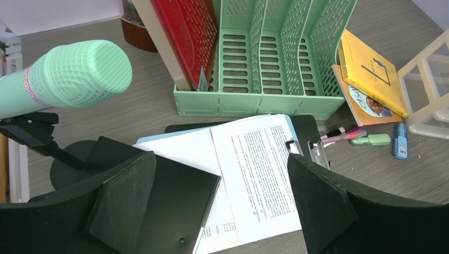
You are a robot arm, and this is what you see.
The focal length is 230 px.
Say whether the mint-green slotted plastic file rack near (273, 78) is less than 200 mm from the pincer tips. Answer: nope
